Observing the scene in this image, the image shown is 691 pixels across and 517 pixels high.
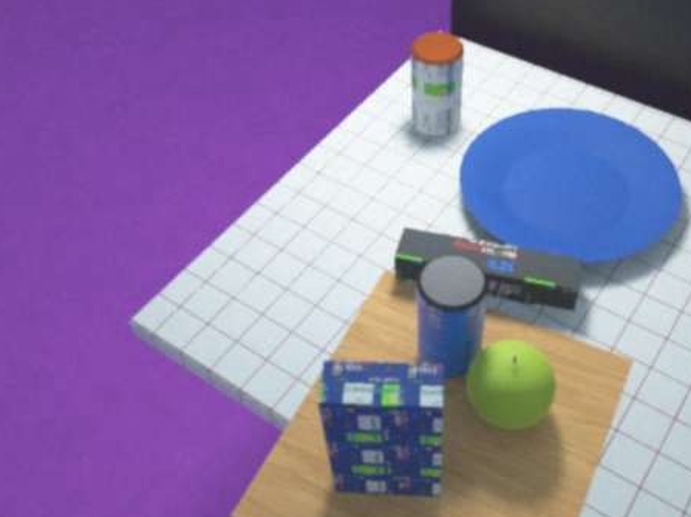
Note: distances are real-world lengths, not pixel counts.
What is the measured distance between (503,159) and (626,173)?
0.498 feet

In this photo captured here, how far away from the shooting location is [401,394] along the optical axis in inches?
24.44

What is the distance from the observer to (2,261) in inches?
81.82

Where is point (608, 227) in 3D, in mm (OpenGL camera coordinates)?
(306, 36, -921)

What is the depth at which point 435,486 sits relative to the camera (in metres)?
0.720

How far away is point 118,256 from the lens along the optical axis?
2.059 m

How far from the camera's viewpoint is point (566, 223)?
0.930 meters

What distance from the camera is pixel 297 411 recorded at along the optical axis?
805 millimetres

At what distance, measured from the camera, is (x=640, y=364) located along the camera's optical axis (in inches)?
31.77

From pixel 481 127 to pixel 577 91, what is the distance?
153mm

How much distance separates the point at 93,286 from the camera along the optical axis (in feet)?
6.575

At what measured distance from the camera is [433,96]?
0.991m

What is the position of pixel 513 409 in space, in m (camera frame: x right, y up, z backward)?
(0.152, -0.136, -0.723)

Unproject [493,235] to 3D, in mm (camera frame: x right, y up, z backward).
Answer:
(174, 27, -931)
